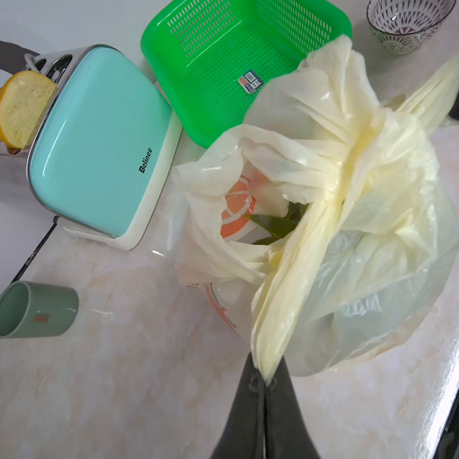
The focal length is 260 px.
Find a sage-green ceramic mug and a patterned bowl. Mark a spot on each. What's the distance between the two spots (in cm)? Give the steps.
Sage-green ceramic mug: pixel (34, 309), depth ≈ 38.7 cm
Patterned bowl: pixel (407, 24), depth ≈ 41.3 cm
Difference in the image plane ≈ 71.6 cm
Depth difference = 41.3 − 38.7 = 2.6 cm
Straight-line distance = √(difference in the image plane² + depth difference²) = √(71.6² + 2.6²) = 71.6 cm
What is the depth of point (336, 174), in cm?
10.0
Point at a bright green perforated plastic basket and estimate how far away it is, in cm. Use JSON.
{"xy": [241, 59], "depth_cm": 52.5}
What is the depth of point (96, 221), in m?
0.377
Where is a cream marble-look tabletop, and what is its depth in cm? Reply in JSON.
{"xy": [129, 357], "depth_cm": 38.8}
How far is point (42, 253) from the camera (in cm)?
52.8
